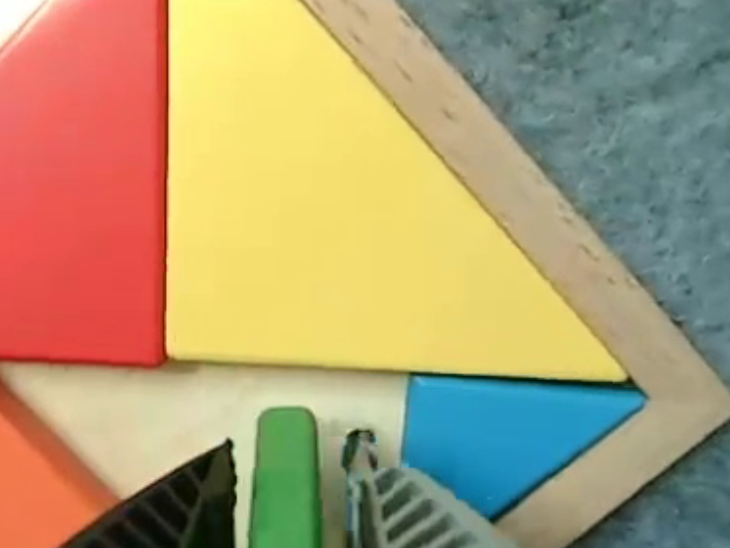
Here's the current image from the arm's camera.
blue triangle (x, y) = column 513, row 431
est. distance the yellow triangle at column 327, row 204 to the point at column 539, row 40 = 4cm.
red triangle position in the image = column 14, row 204
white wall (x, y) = Not in frame.
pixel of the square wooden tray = column 670, row 402
